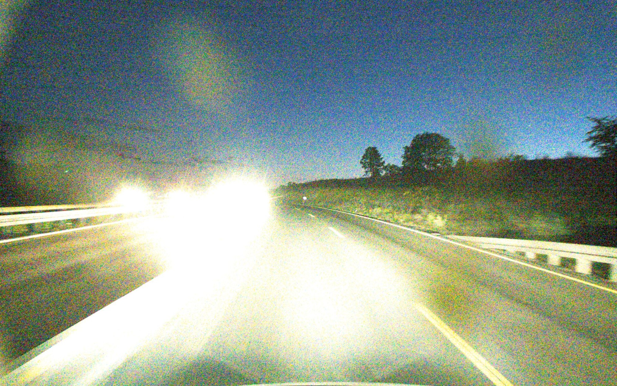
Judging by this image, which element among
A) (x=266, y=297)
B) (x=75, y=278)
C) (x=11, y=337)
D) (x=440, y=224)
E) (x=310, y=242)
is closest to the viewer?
(x=11, y=337)

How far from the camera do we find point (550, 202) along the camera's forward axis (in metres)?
29.0

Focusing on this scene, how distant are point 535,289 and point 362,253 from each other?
18.9 ft

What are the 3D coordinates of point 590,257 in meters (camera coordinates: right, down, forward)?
(5.84, 1.37, 10.95)

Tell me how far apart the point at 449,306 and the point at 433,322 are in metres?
1.11

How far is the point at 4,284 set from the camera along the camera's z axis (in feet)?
28.0

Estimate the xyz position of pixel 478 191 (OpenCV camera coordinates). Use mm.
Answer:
(13462, 119, 42398)

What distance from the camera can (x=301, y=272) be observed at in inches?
417

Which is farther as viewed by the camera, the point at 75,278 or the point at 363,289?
the point at 75,278

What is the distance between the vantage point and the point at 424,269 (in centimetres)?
1139

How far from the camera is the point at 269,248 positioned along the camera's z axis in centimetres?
1523

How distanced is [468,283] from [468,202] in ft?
105

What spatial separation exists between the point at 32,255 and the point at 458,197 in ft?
123

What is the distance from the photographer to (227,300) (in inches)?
301

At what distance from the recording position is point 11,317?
636cm

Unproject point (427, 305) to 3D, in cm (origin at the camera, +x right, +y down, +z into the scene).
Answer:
(164, 159, 745)

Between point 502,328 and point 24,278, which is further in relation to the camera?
point 24,278

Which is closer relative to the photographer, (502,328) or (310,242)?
(502,328)

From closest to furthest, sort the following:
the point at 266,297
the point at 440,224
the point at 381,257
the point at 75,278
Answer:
the point at 266,297 → the point at 75,278 → the point at 381,257 → the point at 440,224

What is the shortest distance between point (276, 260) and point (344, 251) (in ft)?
9.57

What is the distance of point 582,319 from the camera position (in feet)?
22.3

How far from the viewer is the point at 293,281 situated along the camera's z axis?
9498 millimetres

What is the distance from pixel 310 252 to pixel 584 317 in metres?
8.39
